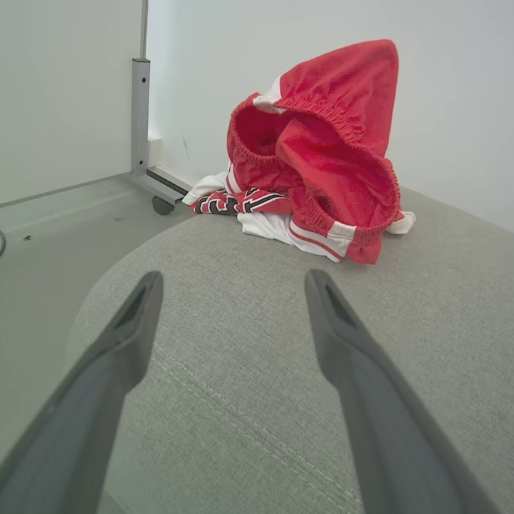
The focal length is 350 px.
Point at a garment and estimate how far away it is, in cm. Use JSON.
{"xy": [310, 173], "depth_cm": 27.6}
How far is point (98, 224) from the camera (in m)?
1.042
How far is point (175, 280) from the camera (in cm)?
29.6
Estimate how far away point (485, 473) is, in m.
0.196
